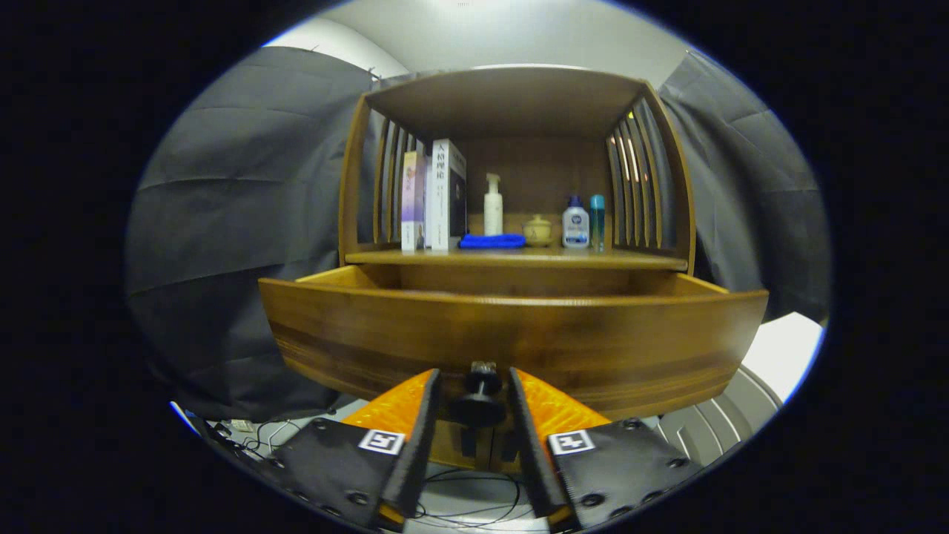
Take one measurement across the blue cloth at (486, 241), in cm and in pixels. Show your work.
Real size ~ 13.4 cm
Edges: (460, 241), (525, 241)
Size in the image = 525 - 460 = 65 px
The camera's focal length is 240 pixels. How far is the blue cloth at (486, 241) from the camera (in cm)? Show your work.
Distance = focal length * real size / size in the image = 240 * 13.4 / 65 = 49.5 cm
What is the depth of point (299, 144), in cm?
64.2
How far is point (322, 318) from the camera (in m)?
0.175
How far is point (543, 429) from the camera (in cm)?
7.5
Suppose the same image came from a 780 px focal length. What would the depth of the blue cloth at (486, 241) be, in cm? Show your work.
Distance = focal length * real size / size in the image = 780 * 13.4 / 65 = 160.8 cm
